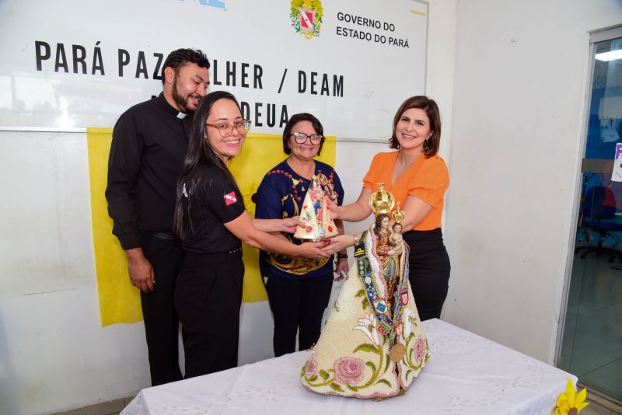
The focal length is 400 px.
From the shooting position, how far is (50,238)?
204 cm

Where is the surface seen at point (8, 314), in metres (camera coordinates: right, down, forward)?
(-1.49, 0.53, 1.99)

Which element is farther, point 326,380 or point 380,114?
point 380,114

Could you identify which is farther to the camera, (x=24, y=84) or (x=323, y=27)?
(x=323, y=27)

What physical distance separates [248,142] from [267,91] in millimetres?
337

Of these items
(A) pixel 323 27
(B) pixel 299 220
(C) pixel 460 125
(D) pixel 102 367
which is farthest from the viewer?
(C) pixel 460 125

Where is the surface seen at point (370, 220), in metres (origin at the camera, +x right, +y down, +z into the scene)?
(0.44, 0.10, 2.99)

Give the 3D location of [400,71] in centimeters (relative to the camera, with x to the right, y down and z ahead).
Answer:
(66, -100, 296)

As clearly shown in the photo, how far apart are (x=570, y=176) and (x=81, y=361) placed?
118 inches

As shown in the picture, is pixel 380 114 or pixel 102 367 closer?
pixel 102 367

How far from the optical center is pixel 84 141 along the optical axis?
2.05 meters

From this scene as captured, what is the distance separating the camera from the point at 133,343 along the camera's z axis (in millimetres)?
2279

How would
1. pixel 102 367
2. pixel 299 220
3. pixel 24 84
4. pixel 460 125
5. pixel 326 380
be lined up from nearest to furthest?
1. pixel 326 380
2. pixel 299 220
3. pixel 24 84
4. pixel 102 367
5. pixel 460 125

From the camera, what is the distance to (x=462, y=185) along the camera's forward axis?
10.4 feet

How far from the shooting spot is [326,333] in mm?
1172

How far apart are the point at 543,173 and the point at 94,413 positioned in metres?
3.03

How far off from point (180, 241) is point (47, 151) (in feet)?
2.63

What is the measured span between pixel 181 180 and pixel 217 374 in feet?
2.41

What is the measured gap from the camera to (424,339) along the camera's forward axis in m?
1.31

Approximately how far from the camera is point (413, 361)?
3.94 ft

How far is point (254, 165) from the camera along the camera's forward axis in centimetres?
249

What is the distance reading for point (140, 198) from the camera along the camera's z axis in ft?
6.28

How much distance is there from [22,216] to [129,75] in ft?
2.87
